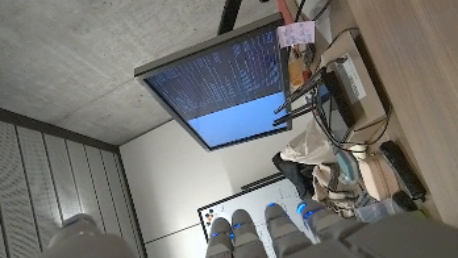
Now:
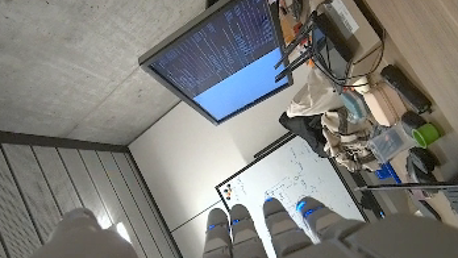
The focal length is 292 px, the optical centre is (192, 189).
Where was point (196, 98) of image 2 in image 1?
[191, 121]
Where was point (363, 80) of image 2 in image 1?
[361, 148]
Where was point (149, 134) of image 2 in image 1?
[142, 141]
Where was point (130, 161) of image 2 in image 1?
[118, 163]
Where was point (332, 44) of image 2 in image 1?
[336, 105]
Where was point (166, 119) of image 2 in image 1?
[162, 129]
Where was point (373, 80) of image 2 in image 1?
[371, 150]
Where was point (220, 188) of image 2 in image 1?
[202, 212]
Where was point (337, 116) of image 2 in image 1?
[329, 171]
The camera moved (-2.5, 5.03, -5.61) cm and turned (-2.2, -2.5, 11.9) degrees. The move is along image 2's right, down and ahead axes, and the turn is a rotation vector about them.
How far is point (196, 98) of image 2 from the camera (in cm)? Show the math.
Match in image 1: (191, 121)
Lens distortion: small, but non-square pixels can throw off triangulation
Depth ≈ 106.5 cm
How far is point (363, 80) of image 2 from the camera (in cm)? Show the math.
Match in image 1: (361, 148)
Lens distortion: small, but non-square pixels can throw off triangulation
Depth ≈ 80.9 cm
